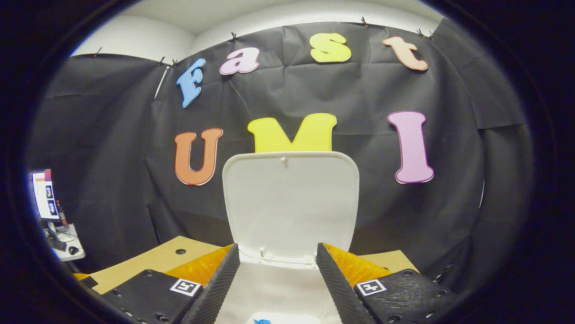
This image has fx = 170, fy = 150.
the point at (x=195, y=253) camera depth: 59.3cm
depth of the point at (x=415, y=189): 49.6cm
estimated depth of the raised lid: 22.1cm
